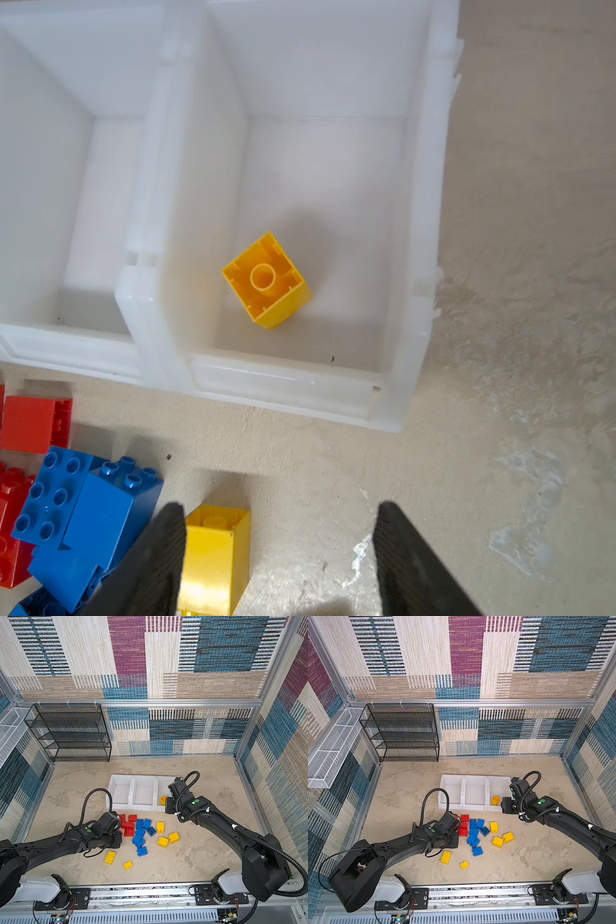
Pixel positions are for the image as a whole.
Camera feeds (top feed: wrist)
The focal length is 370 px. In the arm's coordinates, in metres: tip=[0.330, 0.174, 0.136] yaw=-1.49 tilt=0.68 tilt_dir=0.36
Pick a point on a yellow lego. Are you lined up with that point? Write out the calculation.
Yellow lego: at (217, 556)
Where the gripper would land, going straight down: (323, 453)
Gap right in the image ≈ -0.052 m
Gap up in the image ≈ -0.044 m
Image right, in the arm's axes = (cos(yaw), sin(yaw)) = (cos(-1.49), sin(-1.49)) = (0.081, -0.997)
Image up, in the arm's axes = (-sin(yaw), cos(yaw)) = (0.997, 0.081)
Move = gap right × image right + gap up × image up = -0.052 × (0.081, -0.997) + (-0.044) × (0.997, 0.081) = (-0.048, 0.048) m
New position = tip + move = (0.330, 0.174) + (-0.048, 0.048) = (0.282, 0.222) m
Length of the move = √((-0.048)² + 0.048²) = 0.068 m
Lined up (within 0.02 m)? 0.068 ≥ 0.02, so no
